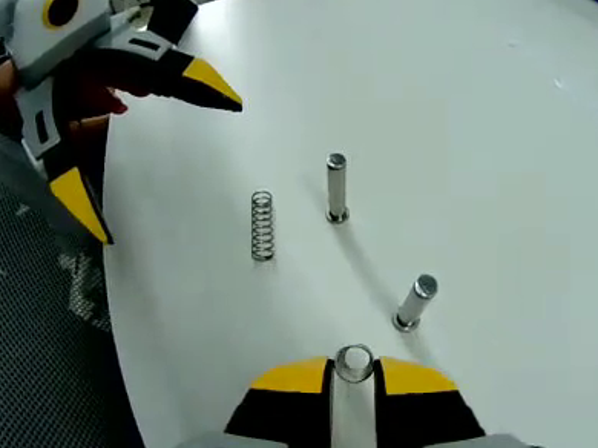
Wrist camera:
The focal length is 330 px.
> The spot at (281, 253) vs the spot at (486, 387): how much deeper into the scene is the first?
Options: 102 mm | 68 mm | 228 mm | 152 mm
68 mm
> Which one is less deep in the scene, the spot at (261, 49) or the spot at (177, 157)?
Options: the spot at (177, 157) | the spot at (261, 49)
the spot at (177, 157)
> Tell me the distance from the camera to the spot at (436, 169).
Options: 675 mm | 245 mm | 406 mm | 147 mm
245 mm
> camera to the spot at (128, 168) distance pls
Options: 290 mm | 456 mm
290 mm
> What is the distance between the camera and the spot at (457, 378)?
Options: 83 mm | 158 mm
158 mm
